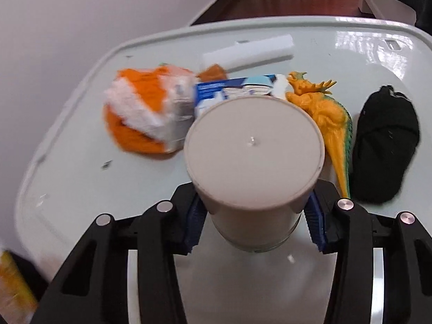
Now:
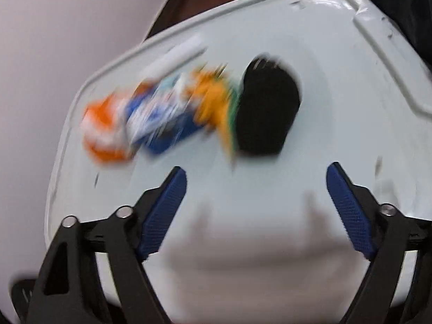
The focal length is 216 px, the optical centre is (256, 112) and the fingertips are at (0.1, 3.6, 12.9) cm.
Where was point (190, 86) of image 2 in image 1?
[289, 91]
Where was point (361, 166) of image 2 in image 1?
out of view
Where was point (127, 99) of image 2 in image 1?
[185, 79]
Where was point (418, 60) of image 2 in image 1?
out of view
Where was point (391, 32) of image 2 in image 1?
out of view
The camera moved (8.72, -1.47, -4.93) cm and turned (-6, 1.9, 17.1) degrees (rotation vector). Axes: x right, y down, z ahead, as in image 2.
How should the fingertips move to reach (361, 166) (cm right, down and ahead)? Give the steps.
In image 1: out of view, so can't triangulate
Depth ≈ 16.0 cm
Right of the camera ≈ 8.8 cm
Down from the camera ≈ 4.4 cm
From the fingertips = (right, down, depth) - fingertips = (8.8, 4.4, 16.0) - (0.1, 3.6, 12.9) = (8.7, 0.8, 3.1) cm
Would closing now pinch that exact spot? no
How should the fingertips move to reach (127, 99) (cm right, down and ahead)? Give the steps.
In image 1: (185, 79)
Lens distortion: too large to triangulate
Depth ≈ 23.5 cm
Right of the camera ≈ -16.2 cm
Down from the camera ≈ -1.6 cm
From the fingertips = (right, down, depth) - fingertips = (-16.2, -1.6, 23.5) - (0.1, 3.6, 12.9) = (-16.3, -5.2, 10.6) cm
Would closing now pinch that exact spot? no
